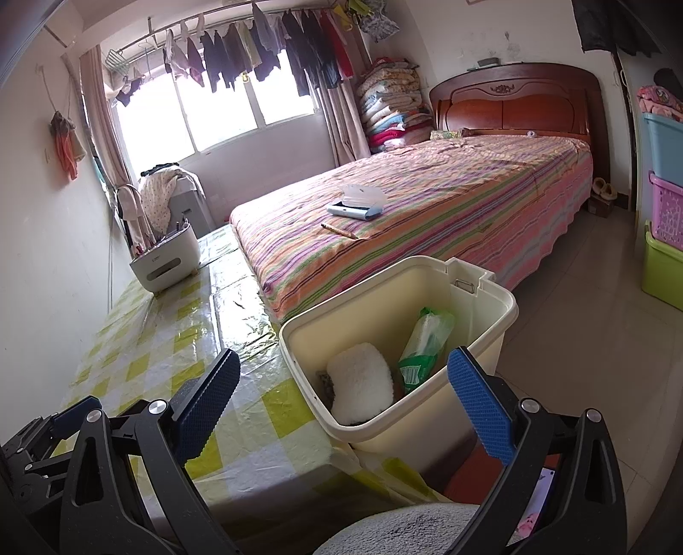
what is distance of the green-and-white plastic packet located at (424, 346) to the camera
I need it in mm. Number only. 274
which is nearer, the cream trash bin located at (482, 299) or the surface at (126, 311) cream trash bin located at (482, 299)
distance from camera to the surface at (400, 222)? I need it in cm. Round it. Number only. 49
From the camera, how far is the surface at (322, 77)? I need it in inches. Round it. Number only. 82
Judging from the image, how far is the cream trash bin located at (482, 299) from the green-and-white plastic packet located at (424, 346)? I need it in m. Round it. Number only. 0.08
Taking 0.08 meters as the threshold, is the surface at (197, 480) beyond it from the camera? Yes
